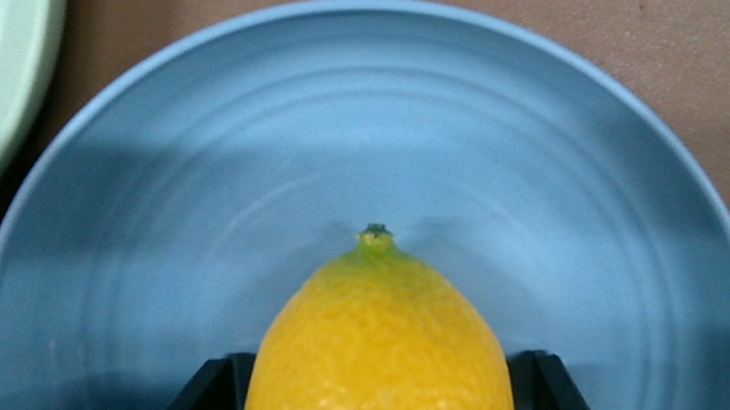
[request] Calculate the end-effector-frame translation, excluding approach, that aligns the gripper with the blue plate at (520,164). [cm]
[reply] right 3.7, up 6.7
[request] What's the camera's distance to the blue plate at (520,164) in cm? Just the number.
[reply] 13.3
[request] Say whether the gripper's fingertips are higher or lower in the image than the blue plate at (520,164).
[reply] lower
